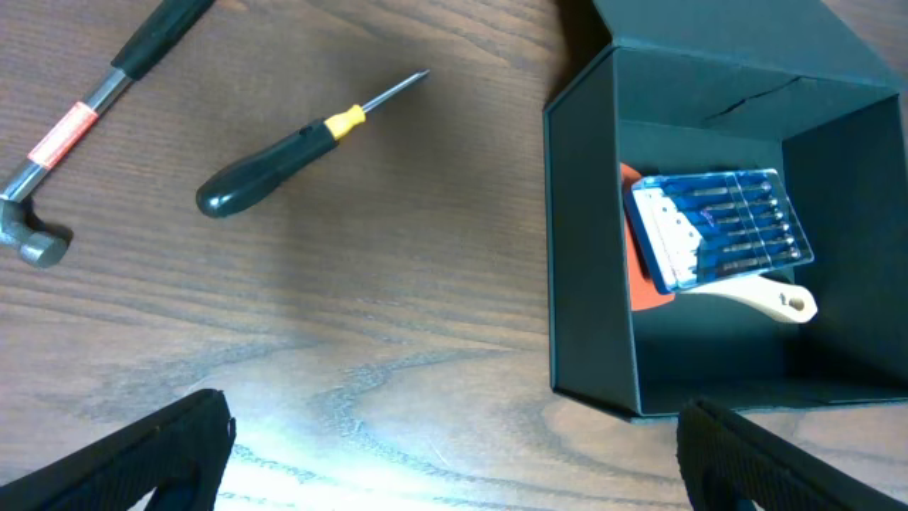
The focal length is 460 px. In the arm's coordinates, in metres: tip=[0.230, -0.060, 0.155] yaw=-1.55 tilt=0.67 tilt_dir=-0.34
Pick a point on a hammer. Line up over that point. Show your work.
Hammer: pixel (43, 247)
Spot straight below the gripper: (373, 363)
Gap right in the image ≈ -0.156 m
Gap up in the image ≈ 0.054 m
Image right, in the arm's axes = (cos(yaw), sin(yaw)) = (cos(-1.55), sin(-1.55)) = (0.021, -1.000)
Image up, in the arm's axes = (-sin(yaw), cos(yaw)) = (1.000, 0.021)
Move = gap right × image right + gap up × image up = -0.156 × (0.021, -1.000) + 0.054 × (1.000, 0.021) = (0.051, 0.157) m
New position = tip + move = (0.230, -0.060) + (0.051, 0.157) = (0.281, 0.097) m
Distance to move = √(0.051² + 0.157²) = 0.165 m
Already lined up (within 0.02 m)? 0.165 ≥ 0.02, so no
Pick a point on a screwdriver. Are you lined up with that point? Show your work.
Screwdriver: pixel (244, 183)
Spot straight below the gripper: (373, 363)
Gap right in the image ≈ -0.070 m
Gap up in the image ≈ 0.091 m
Image right, in the arm's axes = (cos(yaw), sin(yaw)) = (cos(-1.55), sin(-1.55)) = (0.021, -1.000)
Image up, in the arm's axes = (-sin(yaw), cos(yaw)) = (1.000, 0.021)
Move = gap right × image right + gap up × image up = -0.070 × (0.021, -1.000) + 0.091 × (1.000, 0.021) = (0.090, 0.072) m
New position = tip + move = (0.230, -0.060) + (0.090, 0.072) = (0.320, 0.012) m
Distance to move = √(0.090² + 0.072²) = 0.115 m
Lined up (within 0.02 m)? 0.115 ≥ 0.02, so no
